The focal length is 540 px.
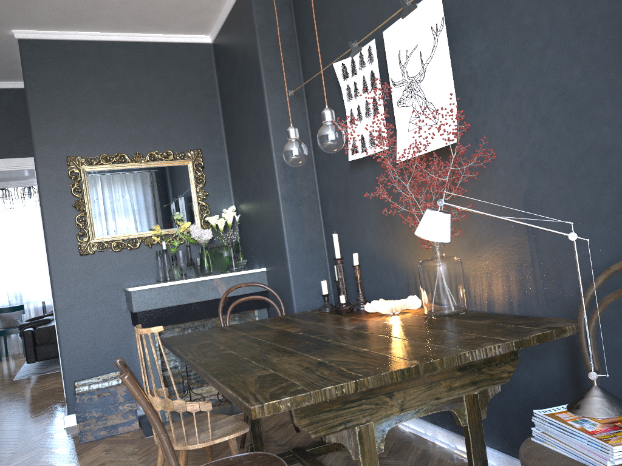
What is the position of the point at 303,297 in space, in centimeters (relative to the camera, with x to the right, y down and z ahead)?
(-5, 38, 366)

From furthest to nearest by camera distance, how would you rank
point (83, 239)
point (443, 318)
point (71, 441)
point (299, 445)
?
point (83, 239) → point (71, 441) → point (299, 445) → point (443, 318)

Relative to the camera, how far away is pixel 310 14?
3532 mm

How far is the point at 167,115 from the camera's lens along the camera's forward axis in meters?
4.47

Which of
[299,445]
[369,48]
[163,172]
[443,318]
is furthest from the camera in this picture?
[163,172]

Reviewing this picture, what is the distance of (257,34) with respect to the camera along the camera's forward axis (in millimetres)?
3653

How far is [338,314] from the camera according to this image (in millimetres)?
2689

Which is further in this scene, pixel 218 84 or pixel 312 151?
pixel 218 84

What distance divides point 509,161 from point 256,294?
240 cm

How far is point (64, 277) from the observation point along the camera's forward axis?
4.10m

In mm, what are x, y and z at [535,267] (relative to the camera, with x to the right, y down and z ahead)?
(853, 100, 2046)

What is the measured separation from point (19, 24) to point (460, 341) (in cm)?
397

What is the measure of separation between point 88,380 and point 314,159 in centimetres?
227

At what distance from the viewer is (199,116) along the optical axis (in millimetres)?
4580

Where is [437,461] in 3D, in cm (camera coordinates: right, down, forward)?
(59, 103, 252)

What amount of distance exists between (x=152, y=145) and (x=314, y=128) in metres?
1.50

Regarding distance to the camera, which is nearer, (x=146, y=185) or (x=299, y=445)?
(x=299, y=445)

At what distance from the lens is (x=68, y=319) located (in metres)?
4.09

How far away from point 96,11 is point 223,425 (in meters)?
3.19

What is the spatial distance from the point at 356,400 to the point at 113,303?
315 centimetres

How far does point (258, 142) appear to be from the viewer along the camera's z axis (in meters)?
3.88

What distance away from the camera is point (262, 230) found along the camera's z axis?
4042 mm

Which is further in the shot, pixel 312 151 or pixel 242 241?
pixel 242 241
